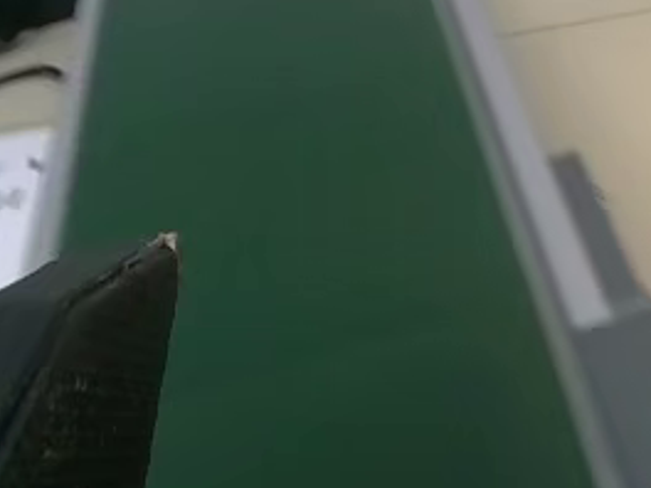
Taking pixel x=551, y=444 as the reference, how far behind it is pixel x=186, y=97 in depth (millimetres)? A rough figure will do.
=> 89mm
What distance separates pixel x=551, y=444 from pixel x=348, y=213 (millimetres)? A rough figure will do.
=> 62mm
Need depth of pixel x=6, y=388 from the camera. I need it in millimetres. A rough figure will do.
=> 71mm
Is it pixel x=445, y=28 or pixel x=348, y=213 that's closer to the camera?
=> pixel x=348, y=213
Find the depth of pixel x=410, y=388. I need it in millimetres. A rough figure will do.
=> 144mm
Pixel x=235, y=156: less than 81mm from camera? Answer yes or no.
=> no
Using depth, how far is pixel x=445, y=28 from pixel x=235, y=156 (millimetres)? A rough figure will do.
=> 52mm
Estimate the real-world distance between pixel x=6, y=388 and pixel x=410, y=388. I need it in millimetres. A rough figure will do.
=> 81mm
